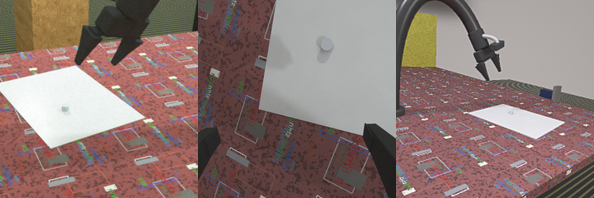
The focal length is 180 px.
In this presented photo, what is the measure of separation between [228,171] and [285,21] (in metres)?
0.27

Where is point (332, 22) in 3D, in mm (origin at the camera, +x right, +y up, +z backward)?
(50, 105, -242)

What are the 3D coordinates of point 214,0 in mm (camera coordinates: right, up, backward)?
(-140, 168, -309)

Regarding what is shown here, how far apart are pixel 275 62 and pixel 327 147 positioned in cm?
15.0

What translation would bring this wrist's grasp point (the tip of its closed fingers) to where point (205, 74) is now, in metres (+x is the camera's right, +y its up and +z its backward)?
(-0.158, 0.065, -0.206)

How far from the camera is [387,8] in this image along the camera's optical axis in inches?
8.60

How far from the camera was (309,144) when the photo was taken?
262 mm

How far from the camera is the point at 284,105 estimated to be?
0.890 ft

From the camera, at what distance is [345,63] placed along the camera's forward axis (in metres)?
0.24

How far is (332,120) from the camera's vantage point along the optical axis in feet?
0.81

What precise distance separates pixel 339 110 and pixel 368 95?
0.141 ft

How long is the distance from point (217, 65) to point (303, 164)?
221mm

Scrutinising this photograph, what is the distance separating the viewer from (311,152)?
0.859ft

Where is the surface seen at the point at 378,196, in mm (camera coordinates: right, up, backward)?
(110, -132, -233)

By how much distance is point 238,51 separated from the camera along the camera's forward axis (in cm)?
29.7

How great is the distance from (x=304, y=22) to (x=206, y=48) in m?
0.18

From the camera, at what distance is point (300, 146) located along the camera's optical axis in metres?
0.27

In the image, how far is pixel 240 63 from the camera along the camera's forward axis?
29.6 centimetres

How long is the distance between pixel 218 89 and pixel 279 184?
0.621 feet
